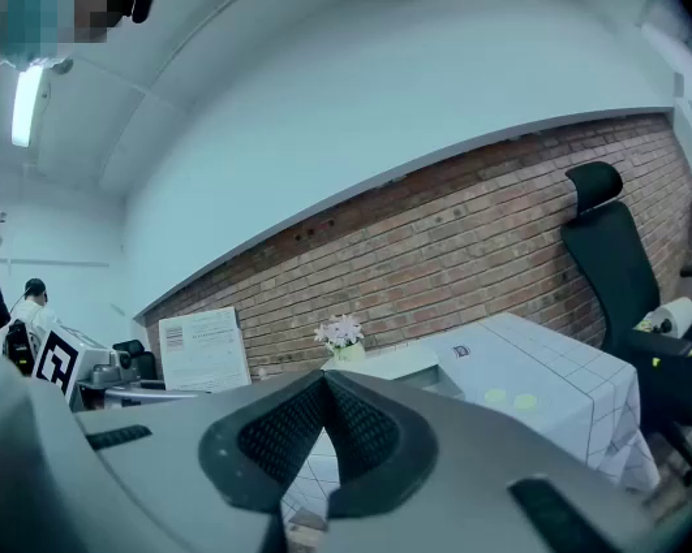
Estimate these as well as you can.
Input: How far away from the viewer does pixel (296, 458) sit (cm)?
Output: roughly 6.5 cm
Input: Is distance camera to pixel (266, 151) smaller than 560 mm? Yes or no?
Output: no
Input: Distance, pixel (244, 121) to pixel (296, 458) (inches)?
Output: roughly 60.3 in
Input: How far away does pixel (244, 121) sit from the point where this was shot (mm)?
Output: roughly 964 mm
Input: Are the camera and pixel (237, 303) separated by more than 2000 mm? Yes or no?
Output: no
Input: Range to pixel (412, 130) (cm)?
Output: roughly 69.6 cm
